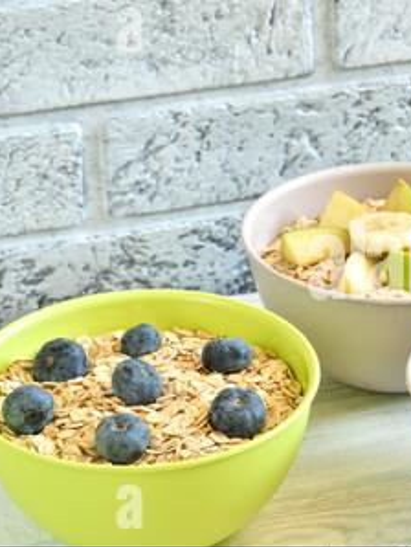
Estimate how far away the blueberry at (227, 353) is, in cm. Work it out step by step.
Opposite edges: (201, 356), (254, 356)
True span ≈ 2.3 cm
Span in the image = 254 − 201 = 53 px
Focal length ≈ 2260 px
Depth = focal length × true span ÷ span in the image = 2260 × 2.3 ÷ 53 = 98.1 cm
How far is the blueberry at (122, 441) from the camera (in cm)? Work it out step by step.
Opposite edges: (95, 438), (151, 438)
True span ≈ 2.2 cm
Span in the image = 151 − 95 = 56 px
Depth = focal length × true span ÷ span in the image = 2260 × 2.2 ÷ 56 = 88.8 cm
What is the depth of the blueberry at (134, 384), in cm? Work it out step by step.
Opposite edges: (111, 382), (163, 382)
True span ≈ 2.2 cm
Span in the image = 163 − 111 = 52 px
Depth = focal length × true span ÷ span in the image = 2260 × 2.2 ÷ 52 = 95.6 cm
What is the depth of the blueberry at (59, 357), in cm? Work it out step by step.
Opposite edges: (32, 362), (88, 362)
True span ≈ 2.4 cm
Span in the image = 88 − 32 = 56 px
Depth = focal length × true span ÷ span in the image = 2260 × 2.4 ÷ 56 = 96.9 cm
